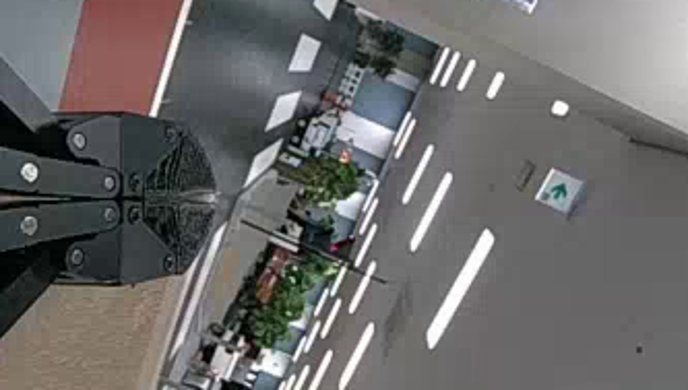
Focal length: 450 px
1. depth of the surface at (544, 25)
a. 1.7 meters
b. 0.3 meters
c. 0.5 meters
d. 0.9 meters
a
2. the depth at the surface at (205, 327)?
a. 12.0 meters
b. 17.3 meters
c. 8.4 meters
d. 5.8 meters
c
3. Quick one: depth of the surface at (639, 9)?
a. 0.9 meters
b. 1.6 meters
b
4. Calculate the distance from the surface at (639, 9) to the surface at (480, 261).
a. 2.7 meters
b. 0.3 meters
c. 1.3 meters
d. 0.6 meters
a
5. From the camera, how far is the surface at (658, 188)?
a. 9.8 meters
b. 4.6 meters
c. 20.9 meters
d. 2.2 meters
d
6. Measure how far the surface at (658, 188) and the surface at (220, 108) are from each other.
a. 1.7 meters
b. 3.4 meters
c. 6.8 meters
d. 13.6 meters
b
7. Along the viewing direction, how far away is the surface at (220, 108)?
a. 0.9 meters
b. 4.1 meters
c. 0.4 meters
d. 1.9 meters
b
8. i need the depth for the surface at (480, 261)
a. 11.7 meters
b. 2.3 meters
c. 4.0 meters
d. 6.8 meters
c
